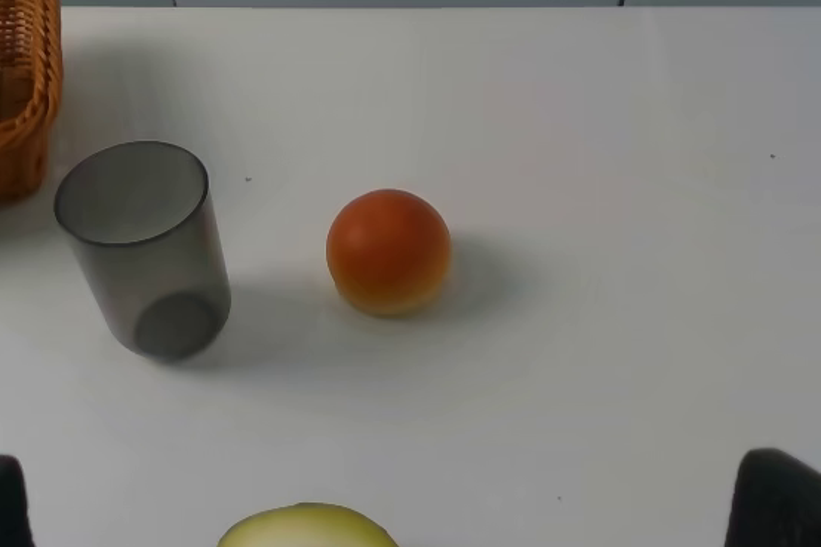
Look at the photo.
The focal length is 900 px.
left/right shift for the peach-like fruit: Right 1.0 in.
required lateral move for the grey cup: Left.
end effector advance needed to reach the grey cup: 10.1 in.
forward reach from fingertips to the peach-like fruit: 11.9 in.
